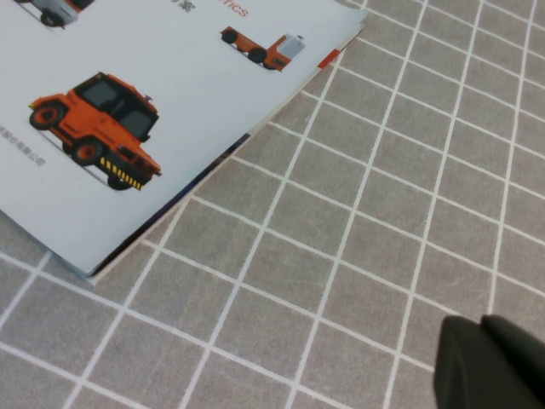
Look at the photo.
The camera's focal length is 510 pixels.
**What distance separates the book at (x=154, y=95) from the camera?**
13.3 inches.

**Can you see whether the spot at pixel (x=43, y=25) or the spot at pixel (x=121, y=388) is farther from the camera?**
The spot at pixel (x=43, y=25), it's more distant.

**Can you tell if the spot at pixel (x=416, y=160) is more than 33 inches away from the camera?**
No.

